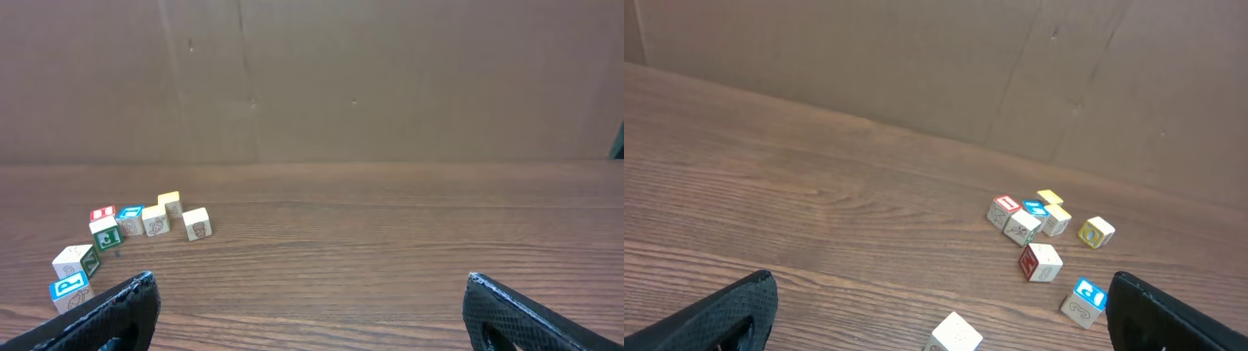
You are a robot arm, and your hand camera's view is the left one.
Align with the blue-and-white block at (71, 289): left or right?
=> left
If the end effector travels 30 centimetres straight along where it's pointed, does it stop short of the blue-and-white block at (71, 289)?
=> No
